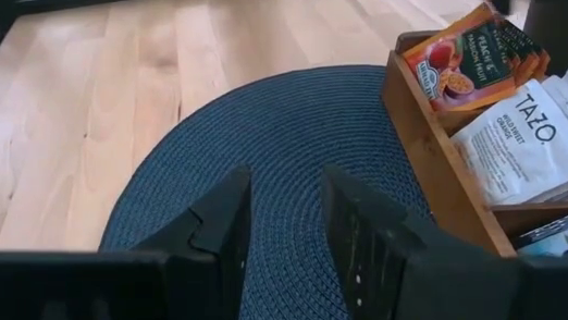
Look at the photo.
(1) Which object has the smaller distance to the gripper's fingertips, the white Tazo sachets at 518,145 or the orange sachets at 474,56?
a: the white Tazo sachets b: the orange sachets
Solution: a
(2) Left or right: in which direction does the wooden tray at 431,168 need to move to be horizontally centred, with the camera kept still?
a: right b: left
Solution: b
(3) On the screen, which way vertically is the orange sachets at 474,56 from the wooden tray at 431,168? Up or down?
a: down b: up
Solution: b
